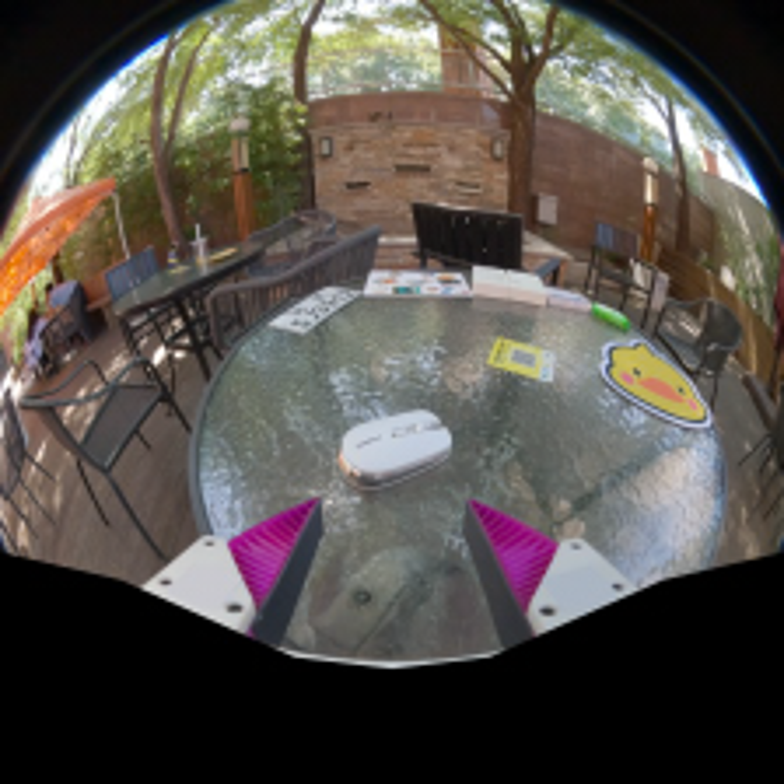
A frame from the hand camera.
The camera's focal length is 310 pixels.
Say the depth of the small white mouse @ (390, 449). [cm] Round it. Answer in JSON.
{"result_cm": 24}
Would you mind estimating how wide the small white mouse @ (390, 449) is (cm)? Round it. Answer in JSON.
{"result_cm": 5}
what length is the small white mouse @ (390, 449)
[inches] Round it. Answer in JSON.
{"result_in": 4}
